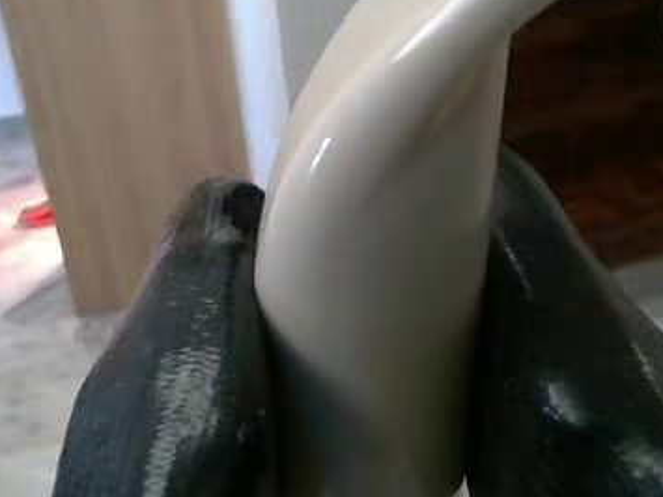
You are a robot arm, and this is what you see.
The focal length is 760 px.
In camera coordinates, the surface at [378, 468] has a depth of 71 mm.
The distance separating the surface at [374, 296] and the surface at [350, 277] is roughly 3 mm.
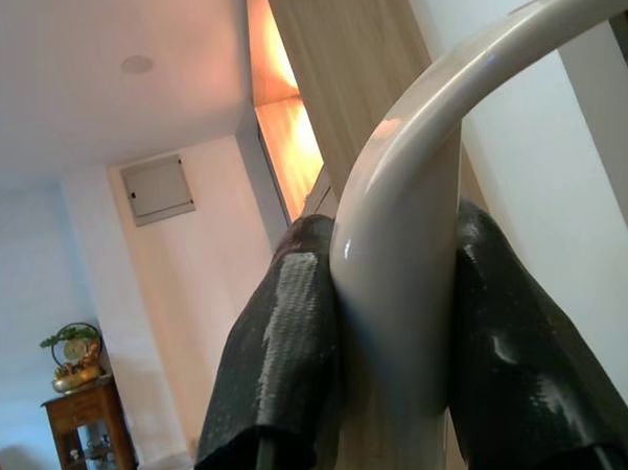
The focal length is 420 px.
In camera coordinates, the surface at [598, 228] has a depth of 889 mm.
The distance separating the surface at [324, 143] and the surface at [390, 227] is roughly 1223 mm.
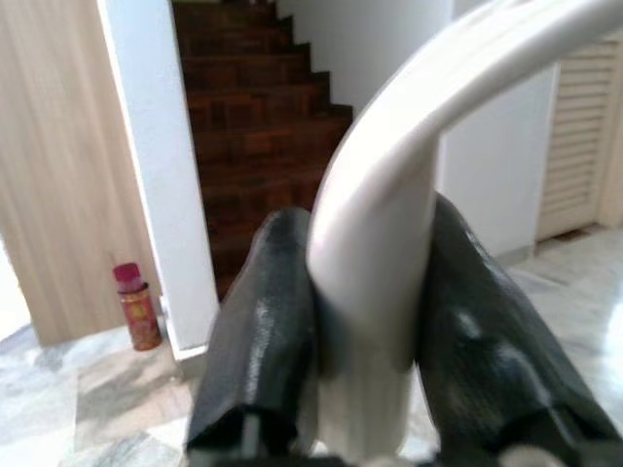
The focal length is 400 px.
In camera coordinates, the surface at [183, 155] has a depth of 1011 mm.
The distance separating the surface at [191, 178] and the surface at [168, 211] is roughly 106 mm.
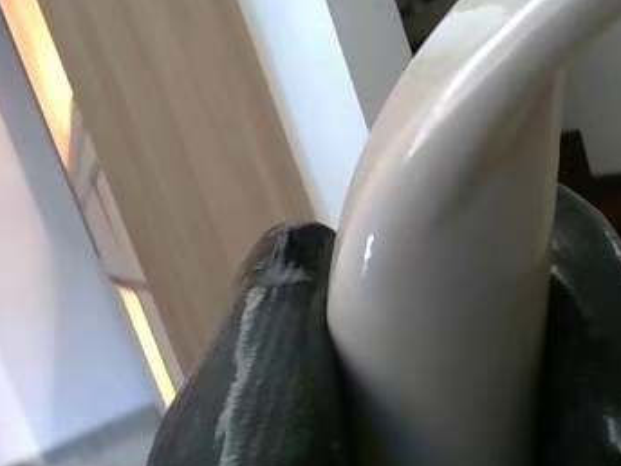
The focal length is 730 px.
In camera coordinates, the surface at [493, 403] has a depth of 64 mm.
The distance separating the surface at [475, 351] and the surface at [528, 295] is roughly 7 mm.
